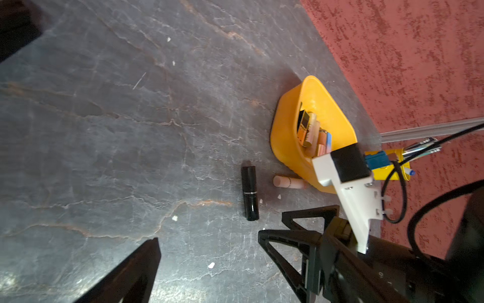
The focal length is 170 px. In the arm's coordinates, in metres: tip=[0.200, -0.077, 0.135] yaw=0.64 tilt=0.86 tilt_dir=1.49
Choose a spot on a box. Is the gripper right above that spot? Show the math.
Box: at (285, 125)
Where the gripper would land: (170, 209)
Gap right in the image ≈ 0.163 m
Gap up in the image ≈ 0.112 m
Image right, in the arm's axes = (cos(yaw), sin(yaw)) = (cos(0.64), sin(0.64)) = (0.802, 0.597)
Image up, in the arm's axes = (-sin(yaw), cos(yaw)) = (-0.597, 0.802)
Move = gap right × image right + gap up × image up = 0.163 × (0.802, 0.597) + 0.112 × (-0.597, 0.802) = (0.064, 0.187) m
Goal = tip + move = (0.200, -0.077) + (0.064, 0.187) = (0.264, 0.110) m
Distance to move = √(0.064² + 0.187²) = 0.198 m
Lined up (within 0.02 m)? 0.198 ≥ 0.02, so no
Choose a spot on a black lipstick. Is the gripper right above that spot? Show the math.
Black lipstick: at (249, 194)
Where the gripper would land: (170, 209)
Gap right in the image ≈ 0.108 m
Gap up in the image ≈ 0.011 m
Image right, in the arm's axes = (cos(yaw), sin(yaw)) = (cos(0.64), sin(0.64)) = (0.802, 0.597)
Image up, in the arm's axes = (-sin(yaw), cos(yaw)) = (-0.597, 0.802)
Move = gap right × image right + gap up × image up = 0.108 × (0.802, 0.597) + 0.011 × (-0.597, 0.802) = (0.080, 0.073) m
Goal = tip + move = (0.200, -0.077) + (0.080, 0.073) = (0.280, -0.004) m
Distance to move = √(0.080² + 0.073²) = 0.108 m
Lined up (within 0.02 m)? 0.108 ≥ 0.02, so no
